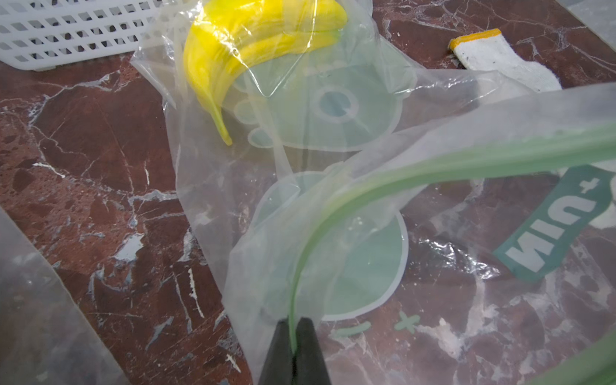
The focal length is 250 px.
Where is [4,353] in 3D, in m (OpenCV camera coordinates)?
(-0.182, 0.090, 0.139)

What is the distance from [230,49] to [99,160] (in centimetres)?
13.2

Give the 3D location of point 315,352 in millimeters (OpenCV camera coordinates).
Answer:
(2, 45, 76)

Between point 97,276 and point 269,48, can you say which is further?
point 269,48

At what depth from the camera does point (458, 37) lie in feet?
0.91

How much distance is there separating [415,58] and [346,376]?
0.28 m

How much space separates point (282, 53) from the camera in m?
0.22

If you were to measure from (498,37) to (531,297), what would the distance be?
0.26 meters

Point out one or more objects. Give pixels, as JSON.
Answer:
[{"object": "zip-top bag", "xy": [364, 262]}]

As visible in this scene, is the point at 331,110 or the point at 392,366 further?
the point at 331,110

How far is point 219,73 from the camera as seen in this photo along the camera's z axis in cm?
19.2

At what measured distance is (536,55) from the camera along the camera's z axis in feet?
0.99

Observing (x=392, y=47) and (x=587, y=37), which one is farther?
(x=587, y=37)

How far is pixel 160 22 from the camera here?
20.4 cm

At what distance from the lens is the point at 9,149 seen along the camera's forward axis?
181 mm

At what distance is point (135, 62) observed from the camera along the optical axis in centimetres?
22.0

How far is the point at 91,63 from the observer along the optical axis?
0.716 feet

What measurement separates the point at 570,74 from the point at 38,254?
52.8cm
